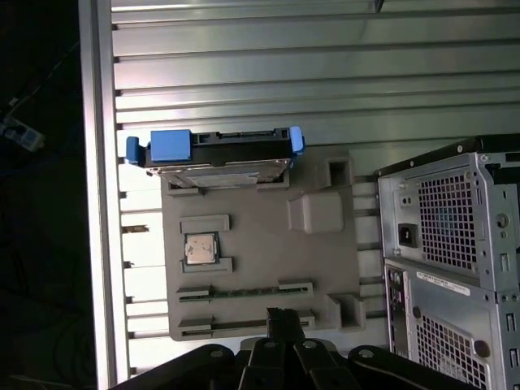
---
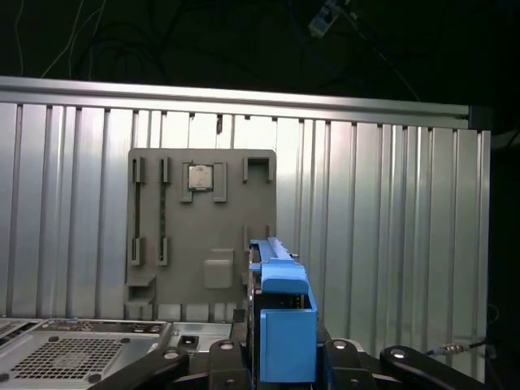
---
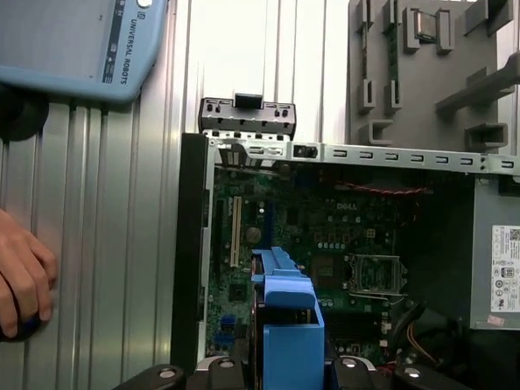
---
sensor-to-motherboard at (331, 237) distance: 44 centimetres.
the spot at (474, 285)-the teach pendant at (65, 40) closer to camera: The spot at (474, 285).
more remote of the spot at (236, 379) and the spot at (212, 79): The spot at (212, 79).
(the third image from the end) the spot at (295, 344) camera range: 11 centimetres.
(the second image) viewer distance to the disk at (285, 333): 11 centimetres.
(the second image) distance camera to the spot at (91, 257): 45 centimetres.
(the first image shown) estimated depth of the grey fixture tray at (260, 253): 36 centimetres.
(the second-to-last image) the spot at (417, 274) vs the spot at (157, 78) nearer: The spot at (417, 274).
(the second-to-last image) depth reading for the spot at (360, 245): 48 centimetres.
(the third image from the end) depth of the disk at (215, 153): 22 centimetres.
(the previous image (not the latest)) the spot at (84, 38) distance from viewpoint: 128 centimetres.
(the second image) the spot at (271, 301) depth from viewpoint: 12 centimetres.
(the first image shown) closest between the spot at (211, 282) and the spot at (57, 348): The spot at (211, 282).
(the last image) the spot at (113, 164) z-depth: 44 centimetres.
